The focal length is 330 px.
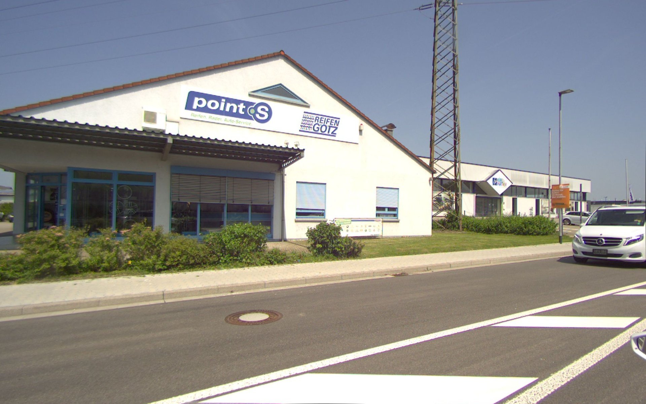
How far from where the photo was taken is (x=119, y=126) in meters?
10.5

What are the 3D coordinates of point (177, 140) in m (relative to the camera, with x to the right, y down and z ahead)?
(-5.37, -2.25, 12.05)

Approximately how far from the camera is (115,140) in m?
11.7

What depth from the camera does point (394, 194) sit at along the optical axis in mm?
19674

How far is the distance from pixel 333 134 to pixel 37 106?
12.0m

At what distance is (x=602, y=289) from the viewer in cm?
660

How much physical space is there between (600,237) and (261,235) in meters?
11.2

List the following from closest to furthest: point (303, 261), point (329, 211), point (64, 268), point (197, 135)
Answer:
point (64, 268)
point (303, 261)
point (197, 135)
point (329, 211)

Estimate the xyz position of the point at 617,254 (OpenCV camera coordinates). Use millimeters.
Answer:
(9299, 1523, 10543)

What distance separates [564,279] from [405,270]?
362 cm

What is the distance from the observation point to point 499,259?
11318mm

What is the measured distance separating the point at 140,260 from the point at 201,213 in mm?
8303

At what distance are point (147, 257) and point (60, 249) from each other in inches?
67.0

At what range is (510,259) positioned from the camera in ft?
37.2

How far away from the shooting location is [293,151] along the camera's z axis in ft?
47.2

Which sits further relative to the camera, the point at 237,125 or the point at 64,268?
the point at 237,125

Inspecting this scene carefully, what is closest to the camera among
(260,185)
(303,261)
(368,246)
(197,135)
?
(303,261)

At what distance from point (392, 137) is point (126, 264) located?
15225 millimetres

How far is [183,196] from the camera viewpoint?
1358 centimetres

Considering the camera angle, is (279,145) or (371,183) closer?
(279,145)

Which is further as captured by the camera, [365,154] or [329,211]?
[365,154]

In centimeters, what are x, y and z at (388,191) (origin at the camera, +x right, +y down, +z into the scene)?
(369, -76, 1941)

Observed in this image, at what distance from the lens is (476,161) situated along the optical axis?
42588 millimetres
